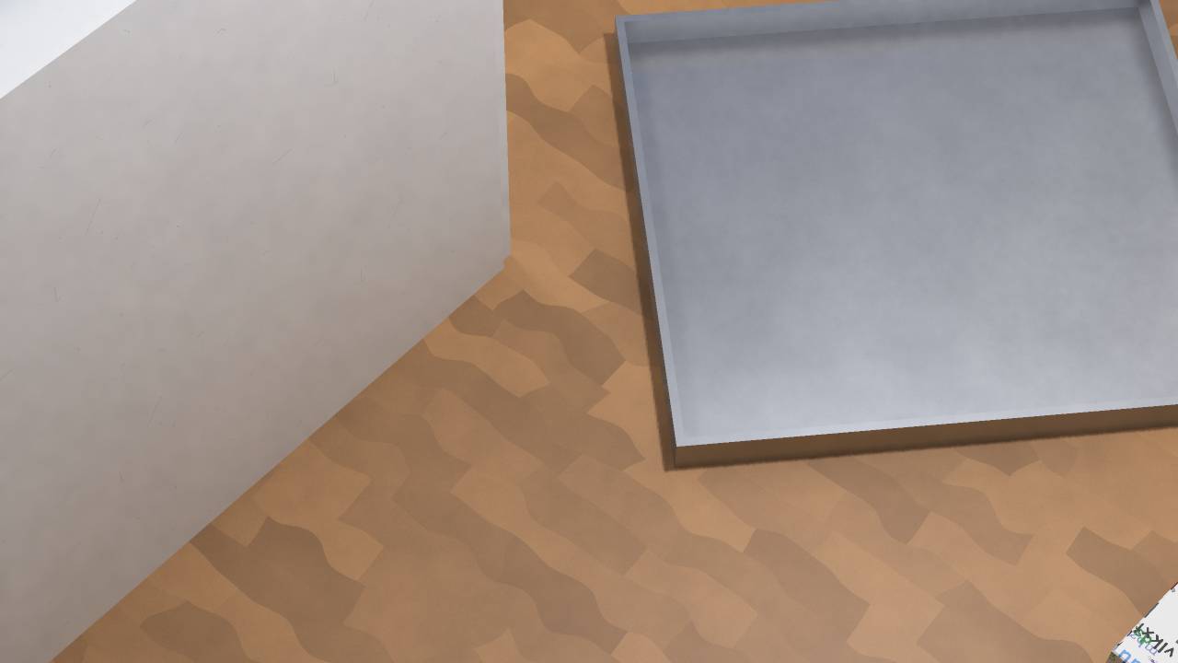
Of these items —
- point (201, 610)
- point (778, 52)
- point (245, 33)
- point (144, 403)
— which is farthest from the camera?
point (778, 52)

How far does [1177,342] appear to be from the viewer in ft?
3.579

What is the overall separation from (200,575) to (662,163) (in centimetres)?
32.8

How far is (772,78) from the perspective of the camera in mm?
1178

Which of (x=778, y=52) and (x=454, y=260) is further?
(x=778, y=52)

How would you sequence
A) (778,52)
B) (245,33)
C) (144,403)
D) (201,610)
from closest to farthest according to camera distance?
(245,33) < (144,403) < (201,610) < (778,52)

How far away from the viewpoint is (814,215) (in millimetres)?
1130

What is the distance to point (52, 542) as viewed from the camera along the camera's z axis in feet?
3.051

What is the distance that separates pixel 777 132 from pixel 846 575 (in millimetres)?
262

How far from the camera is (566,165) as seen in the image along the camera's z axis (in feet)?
3.770

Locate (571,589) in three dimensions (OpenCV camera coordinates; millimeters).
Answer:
(-8, 122, 1017)

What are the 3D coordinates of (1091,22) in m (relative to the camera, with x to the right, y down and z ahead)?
(0.280, -0.172, 1.203)

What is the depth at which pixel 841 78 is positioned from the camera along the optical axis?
1.179 metres

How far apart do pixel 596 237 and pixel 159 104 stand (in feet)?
1.211

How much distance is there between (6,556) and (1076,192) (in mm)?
578

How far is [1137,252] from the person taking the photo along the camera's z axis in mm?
1120

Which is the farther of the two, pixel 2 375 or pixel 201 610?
pixel 201 610

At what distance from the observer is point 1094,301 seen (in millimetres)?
1103

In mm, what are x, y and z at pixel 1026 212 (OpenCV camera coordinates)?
(230, -63, 1133)

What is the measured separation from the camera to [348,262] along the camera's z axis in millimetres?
981

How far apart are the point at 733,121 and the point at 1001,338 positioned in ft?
0.622

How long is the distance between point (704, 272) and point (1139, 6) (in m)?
0.306
